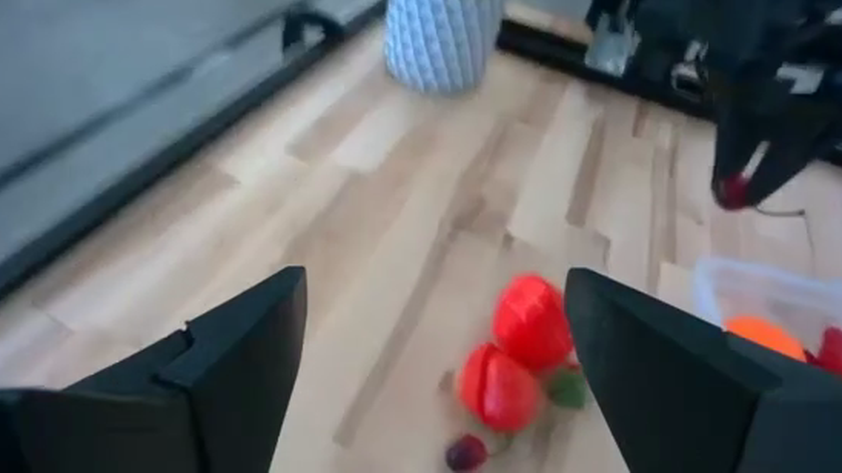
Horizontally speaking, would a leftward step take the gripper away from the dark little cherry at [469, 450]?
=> Yep
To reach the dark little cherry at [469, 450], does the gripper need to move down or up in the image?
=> down
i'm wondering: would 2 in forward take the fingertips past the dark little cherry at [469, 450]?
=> Nope
